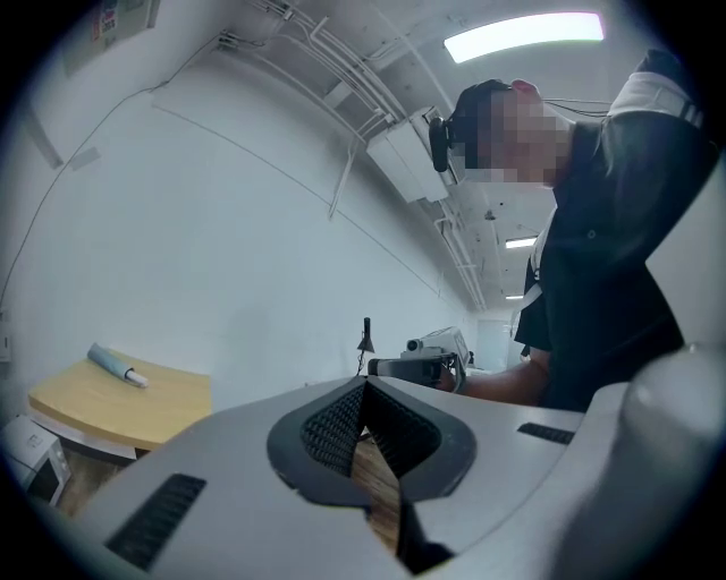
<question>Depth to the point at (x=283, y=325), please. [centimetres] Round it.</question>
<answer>105 centimetres</answer>
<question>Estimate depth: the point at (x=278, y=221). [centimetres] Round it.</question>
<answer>104 centimetres</answer>
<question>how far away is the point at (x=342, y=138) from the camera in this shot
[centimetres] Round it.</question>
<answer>144 centimetres</answer>
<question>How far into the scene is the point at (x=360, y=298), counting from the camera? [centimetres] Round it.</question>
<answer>157 centimetres</answer>
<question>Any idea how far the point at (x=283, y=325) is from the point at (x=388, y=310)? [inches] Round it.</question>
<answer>45 inches</answer>
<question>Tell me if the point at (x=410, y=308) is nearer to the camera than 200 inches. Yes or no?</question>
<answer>yes</answer>
